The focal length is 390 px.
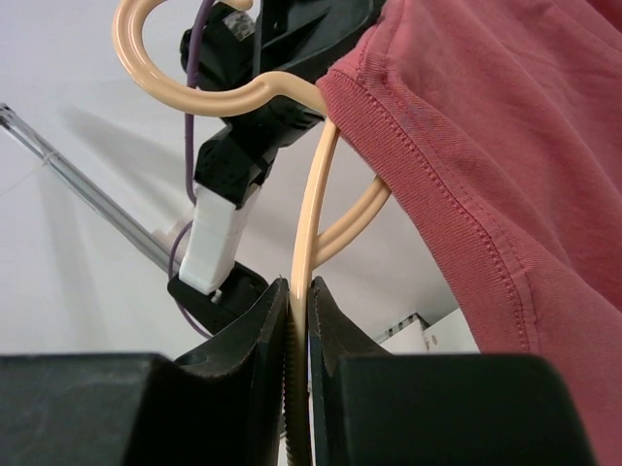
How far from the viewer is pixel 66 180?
759 millimetres

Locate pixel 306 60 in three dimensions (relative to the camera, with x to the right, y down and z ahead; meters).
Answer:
(-0.003, -0.091, 0.197)

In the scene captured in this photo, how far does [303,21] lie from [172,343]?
99.9 cm

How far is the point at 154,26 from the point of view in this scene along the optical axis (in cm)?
72.6

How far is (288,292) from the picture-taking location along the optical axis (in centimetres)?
13.1

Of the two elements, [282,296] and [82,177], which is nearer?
[282,296]

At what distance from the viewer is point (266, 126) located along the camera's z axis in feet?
1.10

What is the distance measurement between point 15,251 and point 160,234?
0.44 metres

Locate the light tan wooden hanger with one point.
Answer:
[309, 214]

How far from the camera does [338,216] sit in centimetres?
80.5

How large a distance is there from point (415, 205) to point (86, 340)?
1.19m

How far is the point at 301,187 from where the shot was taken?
0.78 m

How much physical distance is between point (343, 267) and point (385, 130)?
28.84 inches

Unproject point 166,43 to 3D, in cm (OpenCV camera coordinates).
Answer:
(-28.3, -37.3, 73.5)

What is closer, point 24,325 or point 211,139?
point 211,139

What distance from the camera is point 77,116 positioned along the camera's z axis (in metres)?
0.81

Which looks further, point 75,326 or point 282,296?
point 75,326

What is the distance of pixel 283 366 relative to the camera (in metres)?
0.12
